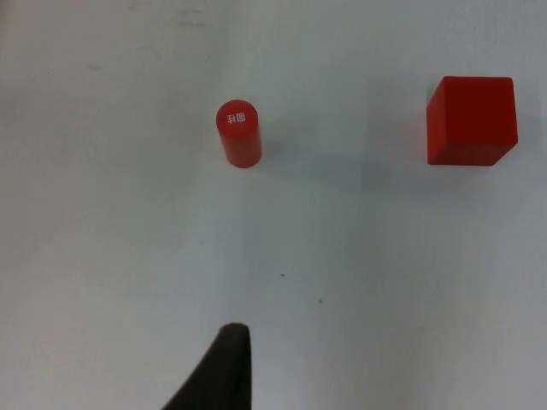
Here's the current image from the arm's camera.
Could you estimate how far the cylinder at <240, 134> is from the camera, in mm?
354 millimetres
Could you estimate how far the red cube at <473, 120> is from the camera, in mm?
363 millimetres
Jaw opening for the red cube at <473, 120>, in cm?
6.6 centimetres
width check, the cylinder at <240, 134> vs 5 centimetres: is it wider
No
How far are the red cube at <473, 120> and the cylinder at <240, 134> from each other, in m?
0.161 metres
